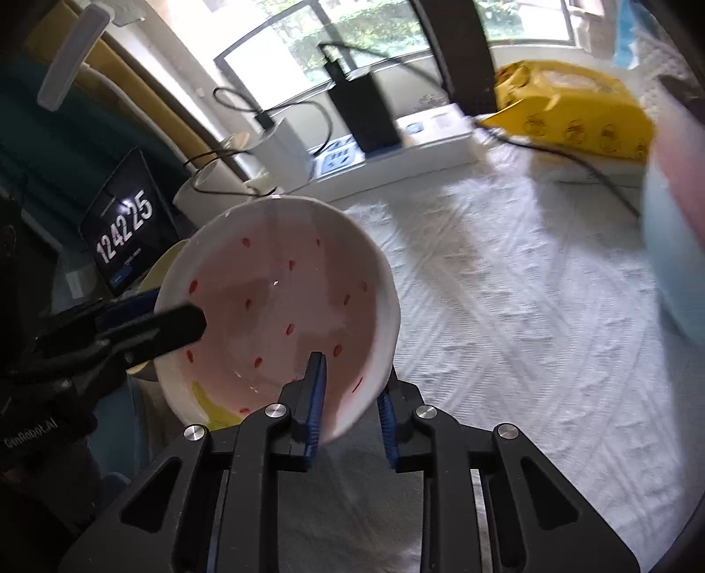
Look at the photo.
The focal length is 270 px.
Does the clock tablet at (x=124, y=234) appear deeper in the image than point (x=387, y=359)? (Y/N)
Y.
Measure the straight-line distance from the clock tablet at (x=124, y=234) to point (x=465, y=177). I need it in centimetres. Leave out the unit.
48.4
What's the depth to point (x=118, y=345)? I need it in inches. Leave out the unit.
2.9
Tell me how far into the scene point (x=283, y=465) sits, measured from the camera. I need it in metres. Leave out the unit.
0.064
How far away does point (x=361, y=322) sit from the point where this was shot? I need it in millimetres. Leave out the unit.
134
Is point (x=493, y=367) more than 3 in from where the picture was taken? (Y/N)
Y.
